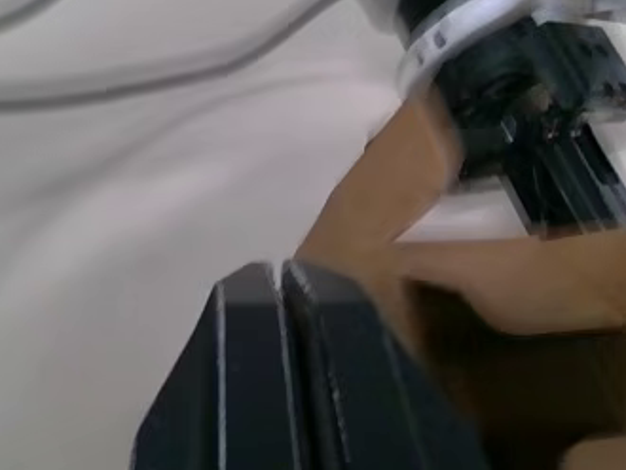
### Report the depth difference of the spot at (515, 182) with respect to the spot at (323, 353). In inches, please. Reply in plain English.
By about 7 inches.

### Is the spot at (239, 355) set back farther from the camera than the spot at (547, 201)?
No

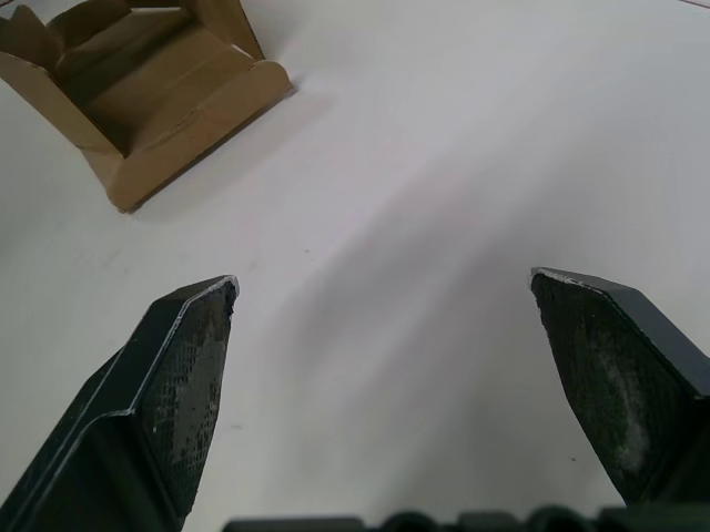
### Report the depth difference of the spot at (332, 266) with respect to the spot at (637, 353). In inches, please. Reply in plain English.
By about 4 inches.

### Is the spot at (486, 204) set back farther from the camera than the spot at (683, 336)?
Yes

